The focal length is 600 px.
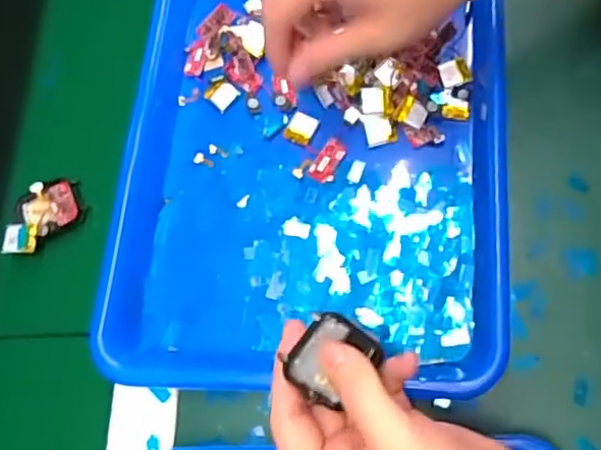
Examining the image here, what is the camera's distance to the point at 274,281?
40.3 centimetres

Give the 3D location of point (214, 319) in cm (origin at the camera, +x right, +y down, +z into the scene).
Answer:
(-5.2, 5.8, 40.8)

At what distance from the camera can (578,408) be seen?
1.165ft

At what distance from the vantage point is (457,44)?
1.360ft

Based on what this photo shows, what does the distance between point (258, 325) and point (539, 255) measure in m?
0.18

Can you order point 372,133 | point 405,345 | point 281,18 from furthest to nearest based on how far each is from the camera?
point 372,133 → point 405,345 → point 281,18

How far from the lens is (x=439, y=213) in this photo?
1.290 feet

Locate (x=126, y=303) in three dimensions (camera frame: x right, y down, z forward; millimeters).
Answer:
(-108, 48, 421)

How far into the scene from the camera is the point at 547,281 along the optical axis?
372 mm

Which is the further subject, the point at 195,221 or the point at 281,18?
the point at 195,221

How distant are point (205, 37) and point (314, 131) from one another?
107mm

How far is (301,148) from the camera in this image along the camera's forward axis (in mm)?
420

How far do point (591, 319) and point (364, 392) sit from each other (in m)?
0.18

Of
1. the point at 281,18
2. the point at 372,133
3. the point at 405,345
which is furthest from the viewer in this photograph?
the point at 372,133

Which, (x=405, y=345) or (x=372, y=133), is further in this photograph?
(x=372, y=133)

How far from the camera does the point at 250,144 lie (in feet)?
1.42

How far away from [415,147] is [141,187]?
0.625 ft

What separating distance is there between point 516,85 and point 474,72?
0.03 meters

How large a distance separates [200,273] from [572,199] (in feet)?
0.82

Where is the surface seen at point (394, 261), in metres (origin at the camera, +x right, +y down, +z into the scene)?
(0.061, 0.023, 0.389)

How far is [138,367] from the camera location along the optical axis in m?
0.39

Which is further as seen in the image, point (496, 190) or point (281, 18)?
point (496, 190)

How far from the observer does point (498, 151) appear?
15.61 inches
